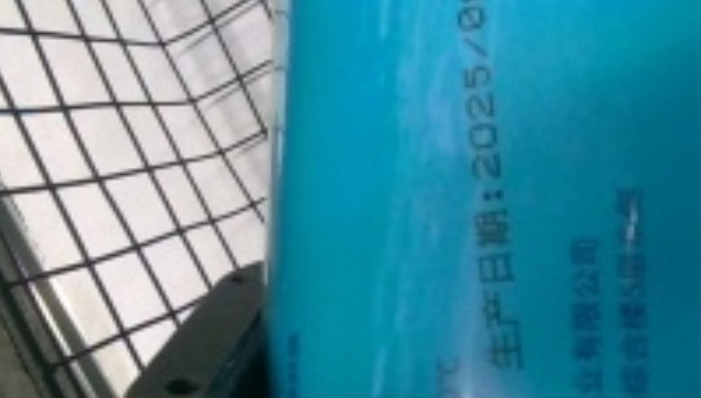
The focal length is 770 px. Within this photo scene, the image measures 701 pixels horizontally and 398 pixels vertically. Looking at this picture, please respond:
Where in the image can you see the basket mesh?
(58,107)

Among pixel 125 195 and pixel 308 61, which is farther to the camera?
pixel 125 195

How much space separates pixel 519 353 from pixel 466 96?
1.9cm

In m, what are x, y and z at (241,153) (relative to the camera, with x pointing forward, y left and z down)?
(0.180, 0.024, -0.010)

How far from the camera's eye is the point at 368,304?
0.058 meters

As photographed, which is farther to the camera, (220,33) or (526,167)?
(220,33)

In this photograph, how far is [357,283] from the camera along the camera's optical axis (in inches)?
2.32

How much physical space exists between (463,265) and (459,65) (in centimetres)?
1.5

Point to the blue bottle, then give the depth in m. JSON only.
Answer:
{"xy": [551, 265], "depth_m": 0.052}

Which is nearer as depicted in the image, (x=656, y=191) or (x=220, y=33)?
(x=656, y=191)

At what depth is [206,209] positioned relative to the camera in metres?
0.179

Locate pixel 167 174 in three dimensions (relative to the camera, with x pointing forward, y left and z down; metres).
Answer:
(0.176, 0.040, -0.005)

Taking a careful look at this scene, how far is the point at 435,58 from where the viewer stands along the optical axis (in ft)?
0.186

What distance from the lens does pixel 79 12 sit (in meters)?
0.170

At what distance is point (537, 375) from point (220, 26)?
14.1 cm

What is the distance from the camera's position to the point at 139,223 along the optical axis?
0.177 meters

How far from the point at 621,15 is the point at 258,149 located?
13.2 centimetres

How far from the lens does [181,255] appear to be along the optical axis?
17.9cm

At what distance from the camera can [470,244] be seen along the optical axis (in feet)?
0.178
